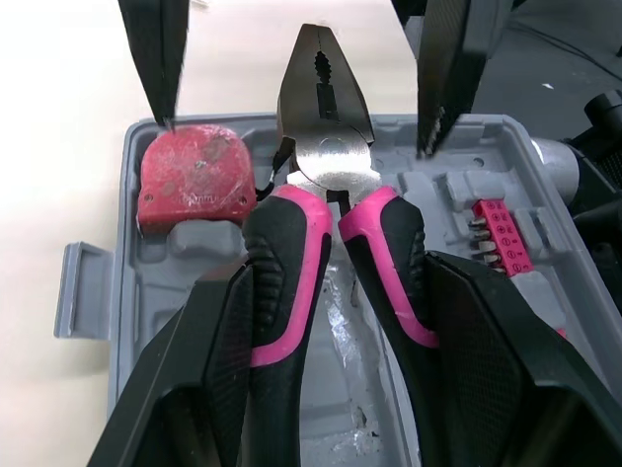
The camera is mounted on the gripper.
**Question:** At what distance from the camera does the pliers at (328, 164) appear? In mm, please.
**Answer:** 104mm from the camera.

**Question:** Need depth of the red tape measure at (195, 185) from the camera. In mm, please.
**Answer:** Its depth is about 197mm.

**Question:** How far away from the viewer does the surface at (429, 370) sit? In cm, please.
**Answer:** Around 8.7cm.

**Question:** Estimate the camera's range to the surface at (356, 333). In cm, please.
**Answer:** The camera is 18.6cm from the surface at (356, 333).

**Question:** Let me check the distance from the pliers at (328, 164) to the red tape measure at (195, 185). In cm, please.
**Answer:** Estimated: 11.2cm.

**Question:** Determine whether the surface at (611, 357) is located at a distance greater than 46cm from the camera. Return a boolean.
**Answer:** false

